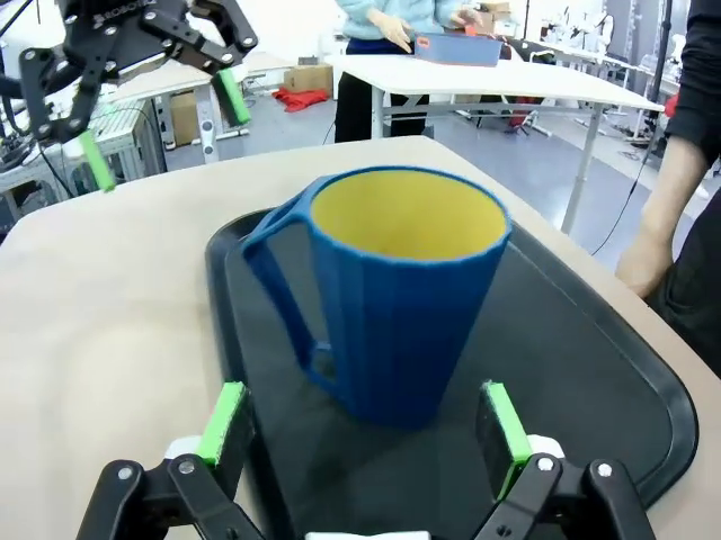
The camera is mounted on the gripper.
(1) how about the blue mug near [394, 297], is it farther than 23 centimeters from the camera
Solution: No.
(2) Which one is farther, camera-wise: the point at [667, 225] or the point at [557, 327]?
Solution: The point at [667, 225].
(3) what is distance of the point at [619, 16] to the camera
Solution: Approximately 385.7 centimeters.
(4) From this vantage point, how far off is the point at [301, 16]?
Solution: Approximately 323.2 centimeters.
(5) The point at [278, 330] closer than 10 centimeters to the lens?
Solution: No.
